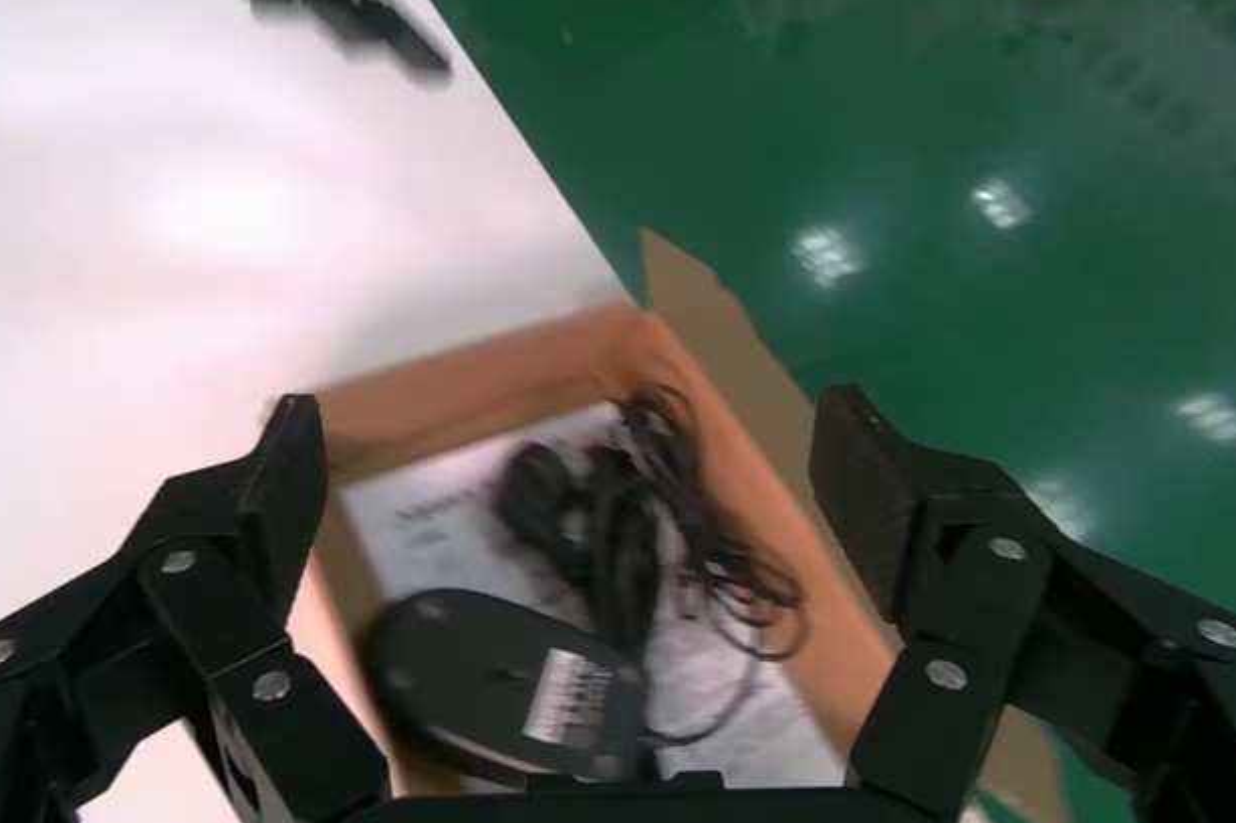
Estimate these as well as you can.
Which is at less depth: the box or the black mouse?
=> That would be the black mouse.
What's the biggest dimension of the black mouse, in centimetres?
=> Maybe 10 cm.
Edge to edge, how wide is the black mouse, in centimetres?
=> That'd be about 6 cm.
